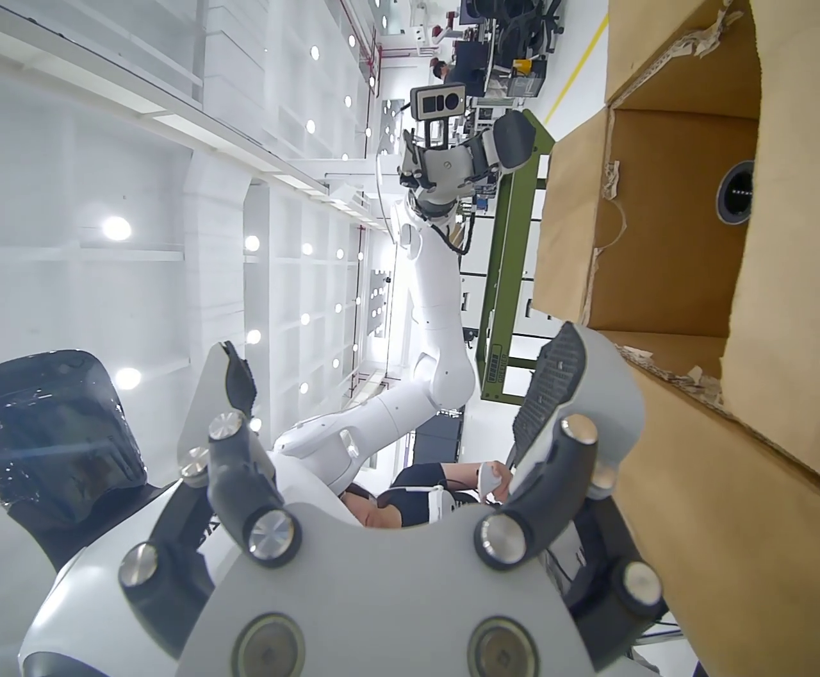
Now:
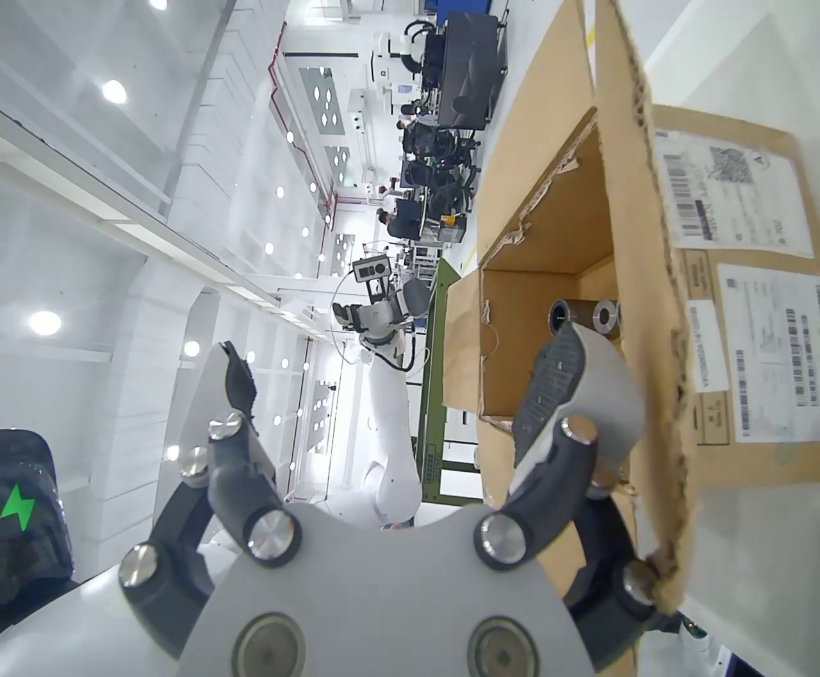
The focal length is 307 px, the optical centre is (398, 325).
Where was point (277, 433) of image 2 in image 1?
[340, 319]
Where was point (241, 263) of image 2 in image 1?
[284, 147]
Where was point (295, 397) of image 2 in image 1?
[353, 286]
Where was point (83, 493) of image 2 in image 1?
[188, 371]
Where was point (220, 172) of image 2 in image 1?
[245, 37]
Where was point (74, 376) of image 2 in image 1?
[156, 274]
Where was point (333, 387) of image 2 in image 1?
[387, 278]
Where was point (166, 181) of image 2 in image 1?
[193, 59]
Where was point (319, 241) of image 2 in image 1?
[364, 111]
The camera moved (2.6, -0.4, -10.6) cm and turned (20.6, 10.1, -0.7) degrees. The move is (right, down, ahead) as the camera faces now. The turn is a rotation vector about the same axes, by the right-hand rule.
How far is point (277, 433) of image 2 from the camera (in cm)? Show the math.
Match in image 1: (340, 319)
Lens distortion: small
Corrected for the turn = (340, 319) rotated by (-20.6, -10.1, 0.7) degrees = (275, 436)
Disparity in y = 436 - 433 = 3 px, too small to triangulate
Depth: about 695.9 cm
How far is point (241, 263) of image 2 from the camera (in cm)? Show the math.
Match in image 1: (284, 147)
Lens distortion: small
Corrected for the turn = (284, 147) rotated by (-20.6, -10.1, 0.7) degrees = (239, 264)
Disparity in x = 239 - 241 = -2 px, too small to triangulate
Depth: about 528.8 cm
